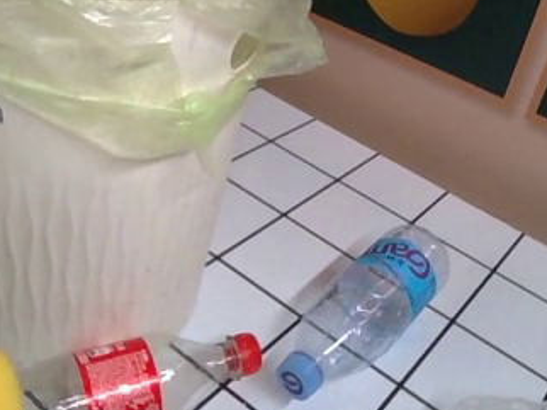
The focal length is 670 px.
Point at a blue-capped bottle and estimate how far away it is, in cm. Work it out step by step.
Location: (379, 296)
Edge pixels: (332, 288), (393, 342)
Size in pixels = √((393 - 332)² + (342 - 288)²) = 81 px
Real size ≈ 6.4 cm
Distance from the camera = focal length · real size / size in pixels = 670 · 6.4 / 81 = 52.9 cm
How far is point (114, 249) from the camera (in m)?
0.41
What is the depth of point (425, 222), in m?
0.74
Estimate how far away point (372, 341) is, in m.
0.52
